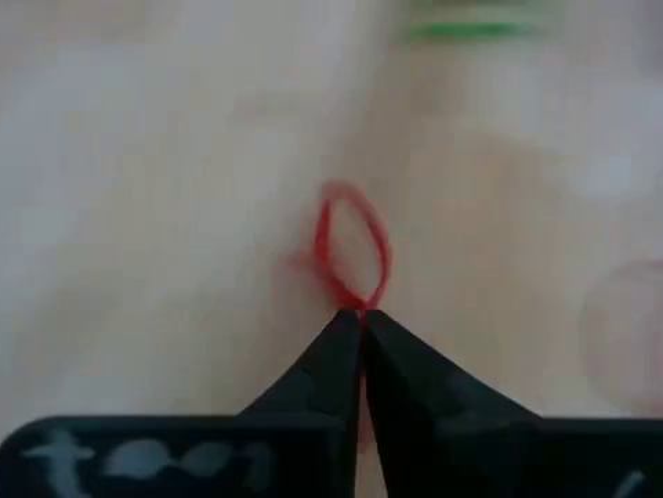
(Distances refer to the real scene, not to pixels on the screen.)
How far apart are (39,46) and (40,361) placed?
0.107 meters

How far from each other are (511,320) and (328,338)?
0.070 meters

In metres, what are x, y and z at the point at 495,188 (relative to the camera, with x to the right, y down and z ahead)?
(0.057, -0.021, 0.156)

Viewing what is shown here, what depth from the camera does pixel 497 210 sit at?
0.151 metres

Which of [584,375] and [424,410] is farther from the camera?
[584,375]

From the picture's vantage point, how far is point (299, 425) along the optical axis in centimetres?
3.5

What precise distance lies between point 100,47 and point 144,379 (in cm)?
11.5

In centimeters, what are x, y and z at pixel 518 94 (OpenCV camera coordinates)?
(7.7, -6.3, 18.4)

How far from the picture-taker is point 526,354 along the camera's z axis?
129 millimetres

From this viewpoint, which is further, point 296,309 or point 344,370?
point 296,309

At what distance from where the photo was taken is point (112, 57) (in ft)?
0.488

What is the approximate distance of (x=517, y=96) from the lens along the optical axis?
0.603ft

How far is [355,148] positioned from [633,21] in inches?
7.53

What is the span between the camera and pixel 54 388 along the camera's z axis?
96 millimetres

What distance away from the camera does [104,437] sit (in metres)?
0.034

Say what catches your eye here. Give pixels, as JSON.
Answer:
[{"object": "small red band", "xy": [354, 252]}]

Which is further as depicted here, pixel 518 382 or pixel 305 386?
pixel 518 382

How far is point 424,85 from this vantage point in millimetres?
175
